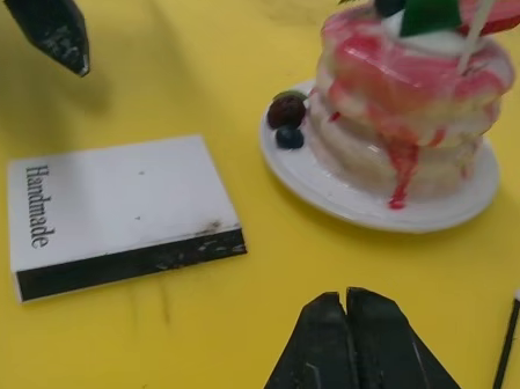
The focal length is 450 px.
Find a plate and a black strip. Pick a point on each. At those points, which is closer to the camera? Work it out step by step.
Plate: pixel (308, 177), depth ~ 20.6 cm
Black strip: pixel (66, 277), depth ~ 16.6 cm
Comparison: 16.6 < 20.6
Closer: black strip
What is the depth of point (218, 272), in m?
0.182
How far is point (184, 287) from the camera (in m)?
0.175
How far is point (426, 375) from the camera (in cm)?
6.9
